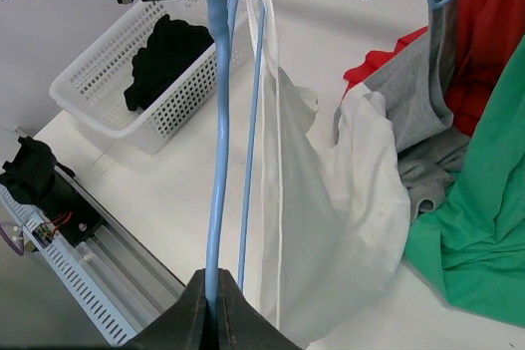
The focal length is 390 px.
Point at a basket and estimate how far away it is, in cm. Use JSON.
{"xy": [89, 89], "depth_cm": 76.5}
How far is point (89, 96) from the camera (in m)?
0.772
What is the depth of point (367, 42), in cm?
66.0
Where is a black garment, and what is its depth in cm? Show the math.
Position in the image: (177, 42)
Edge pixels: (125, 92), (191, 26)
Size in the image = √((191 − 125)² + (92 − 26)²) = 93 px
Physical size ≈ 17.7 cm
Depth = focal length × physical size / size in the image = 390 × 17.7 / 93 = 74.2 cm
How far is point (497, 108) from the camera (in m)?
0.314
